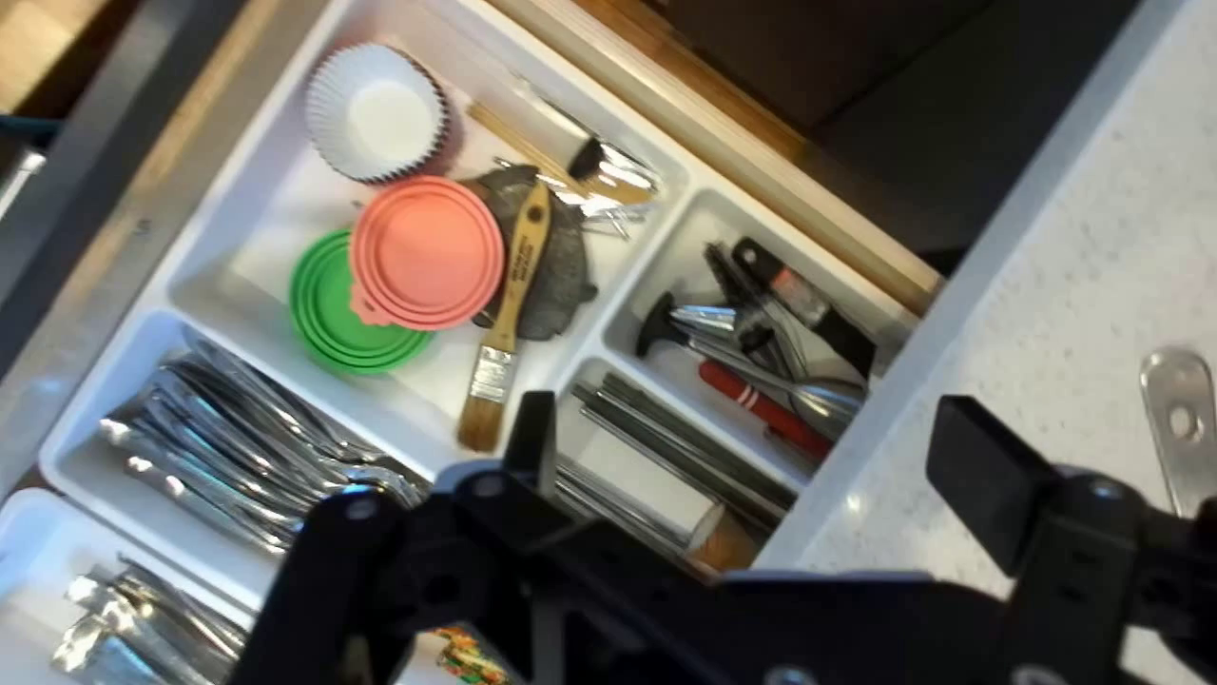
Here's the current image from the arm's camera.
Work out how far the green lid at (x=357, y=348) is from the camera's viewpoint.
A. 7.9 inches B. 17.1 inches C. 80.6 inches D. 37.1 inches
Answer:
B
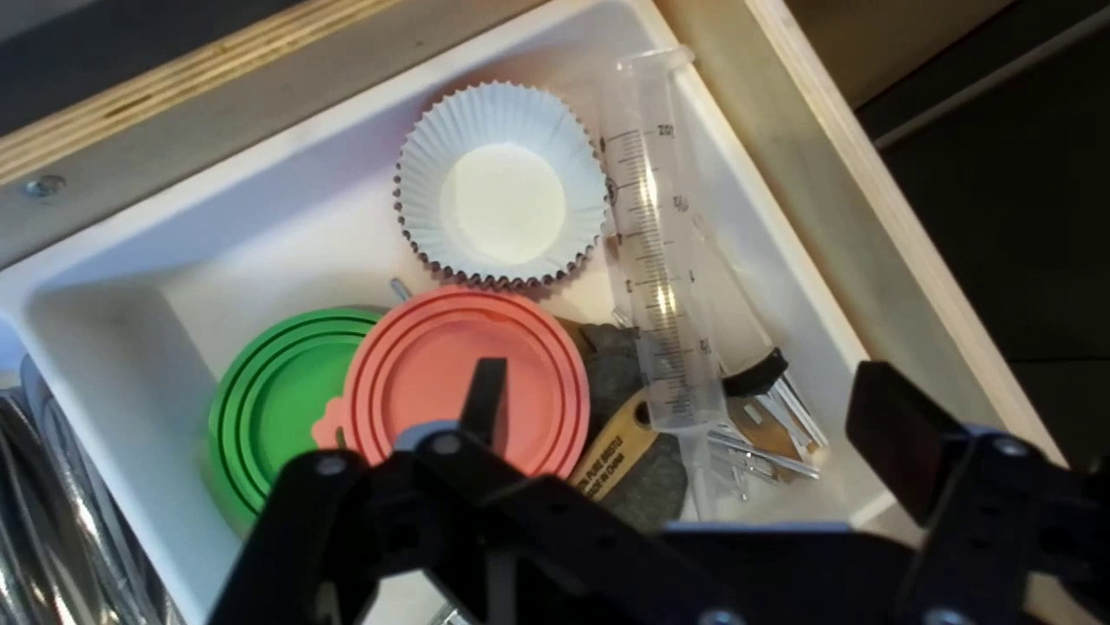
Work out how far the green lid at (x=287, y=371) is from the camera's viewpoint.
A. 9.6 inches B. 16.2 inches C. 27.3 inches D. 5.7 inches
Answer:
A
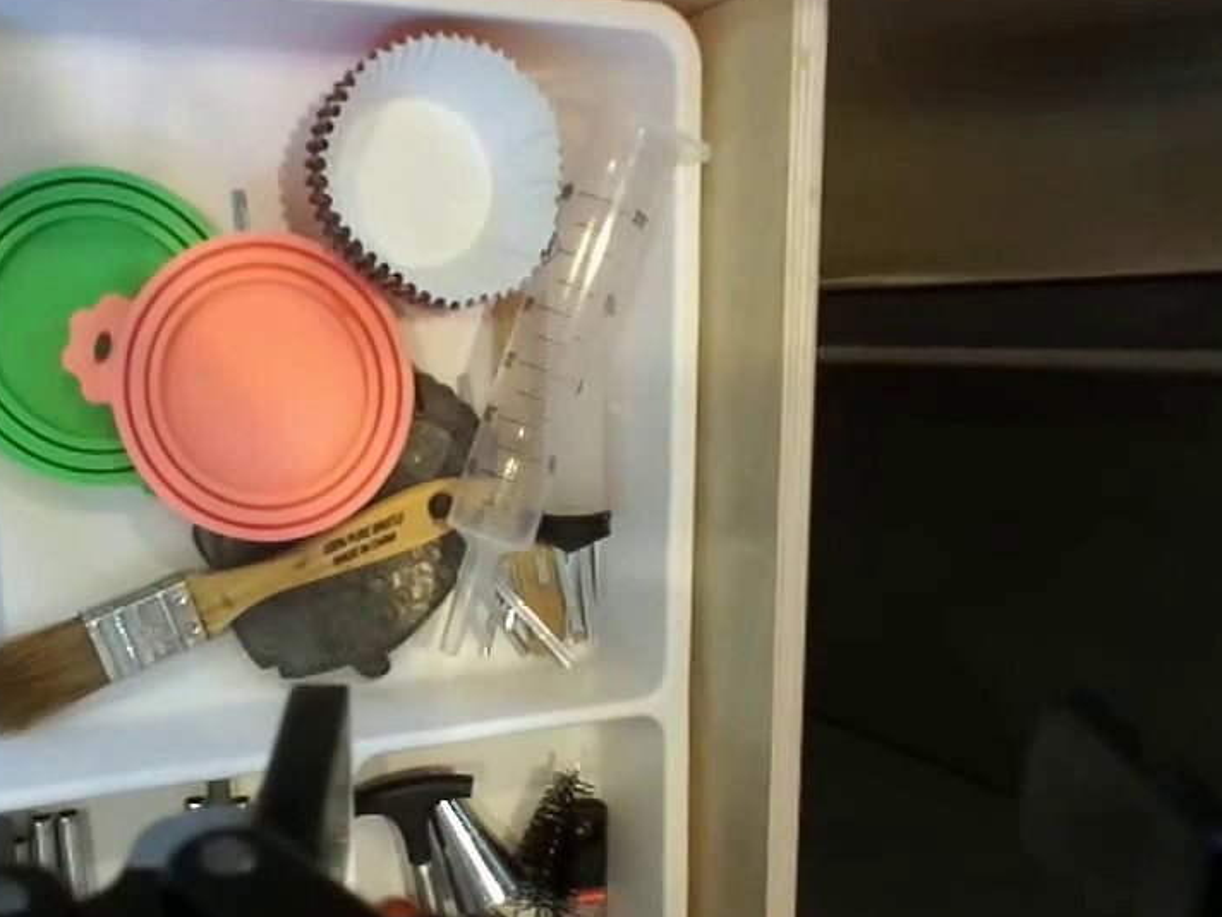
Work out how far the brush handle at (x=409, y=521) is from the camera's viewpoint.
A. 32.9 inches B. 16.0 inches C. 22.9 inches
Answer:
B
